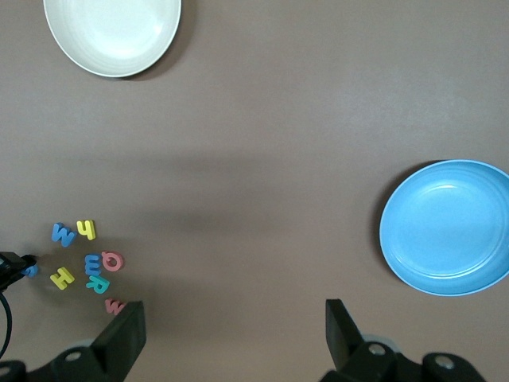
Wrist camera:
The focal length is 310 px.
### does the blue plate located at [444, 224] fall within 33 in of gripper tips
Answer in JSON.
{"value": true}

